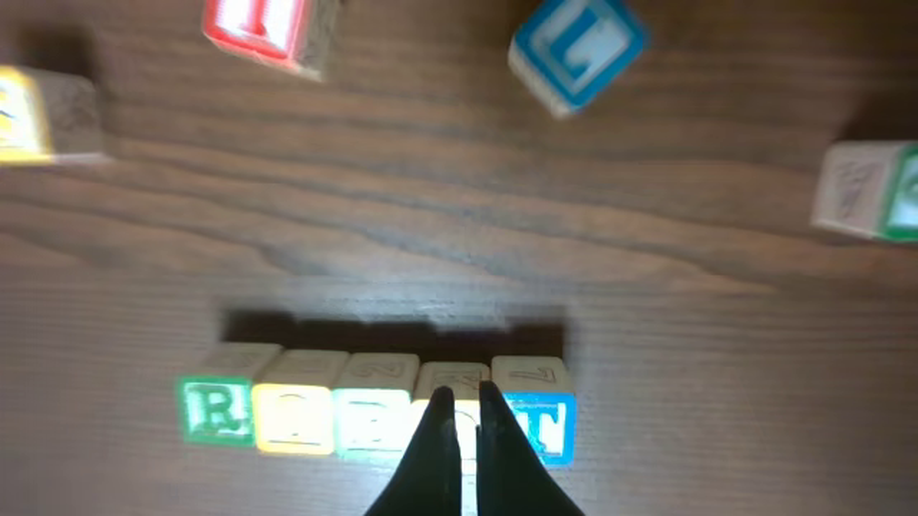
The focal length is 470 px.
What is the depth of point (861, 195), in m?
0.154
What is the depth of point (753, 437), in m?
0.199
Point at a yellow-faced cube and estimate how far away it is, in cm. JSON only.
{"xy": [456, 374], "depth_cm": 18.8}
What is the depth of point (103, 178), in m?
0.191
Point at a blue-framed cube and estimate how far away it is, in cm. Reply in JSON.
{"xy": [581, 37], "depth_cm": 13.9}
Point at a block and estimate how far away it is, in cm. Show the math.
Pixel: (215, 387)
Edges: (223, 445), (230, 343)
Apparent size = √((230 − 223)² + (445 − 343)²) = 102 px
Real size ≈ 4.0 cm
Depth = focal length × real size / apparent size = 470 × 4.0 / 102 = 18.4 cm
